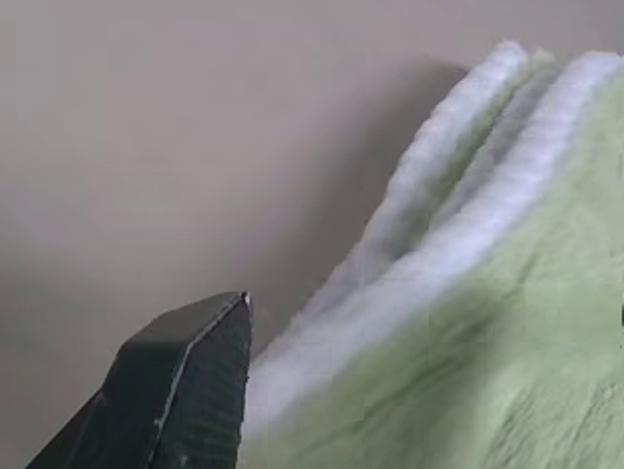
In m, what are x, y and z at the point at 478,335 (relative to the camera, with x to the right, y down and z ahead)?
(0.027, 0.016, 0.128)

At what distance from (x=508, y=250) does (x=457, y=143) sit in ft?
0.162

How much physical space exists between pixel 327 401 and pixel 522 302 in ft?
0.124

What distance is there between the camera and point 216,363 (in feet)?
0.282

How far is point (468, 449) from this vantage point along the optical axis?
12.0 centimetres

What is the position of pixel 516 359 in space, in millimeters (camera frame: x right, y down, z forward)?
(33, 20, 127)

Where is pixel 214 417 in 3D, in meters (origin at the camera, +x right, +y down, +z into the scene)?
(-0.010, 0.019, 0.083)

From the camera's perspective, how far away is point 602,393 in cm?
13.1

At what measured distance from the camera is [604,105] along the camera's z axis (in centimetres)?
17.4

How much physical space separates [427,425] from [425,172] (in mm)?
69

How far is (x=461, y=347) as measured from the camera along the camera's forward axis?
126mm

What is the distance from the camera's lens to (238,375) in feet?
0.312

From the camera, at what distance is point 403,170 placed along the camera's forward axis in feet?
0.590

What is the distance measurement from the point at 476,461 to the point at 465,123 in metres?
0.089

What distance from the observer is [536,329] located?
0.429 feet

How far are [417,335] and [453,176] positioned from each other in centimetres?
5.9

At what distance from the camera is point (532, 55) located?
0.205 metres

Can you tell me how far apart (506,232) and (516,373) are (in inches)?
1.04
